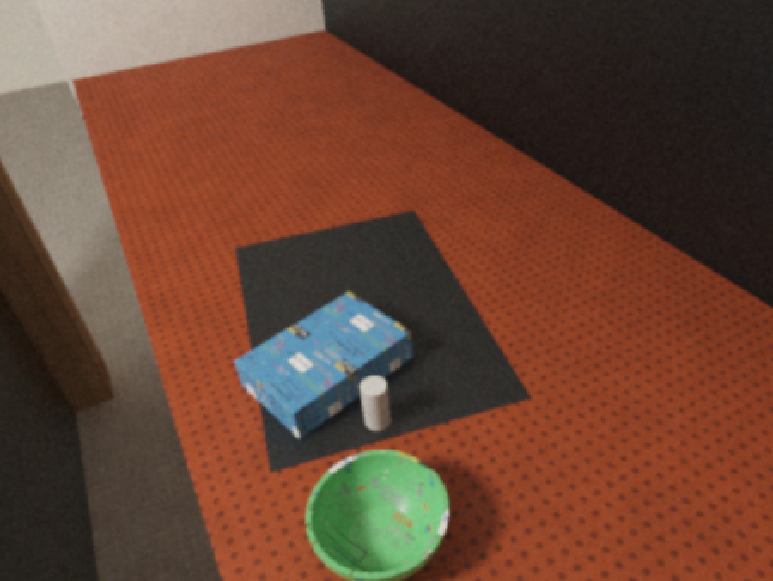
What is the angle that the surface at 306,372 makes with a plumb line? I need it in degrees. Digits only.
90
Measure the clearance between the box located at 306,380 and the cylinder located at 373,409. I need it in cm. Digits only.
2.7
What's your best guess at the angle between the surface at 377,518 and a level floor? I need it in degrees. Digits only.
0
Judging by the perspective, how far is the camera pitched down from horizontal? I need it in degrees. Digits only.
38
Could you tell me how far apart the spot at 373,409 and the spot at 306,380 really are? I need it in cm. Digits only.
7.9
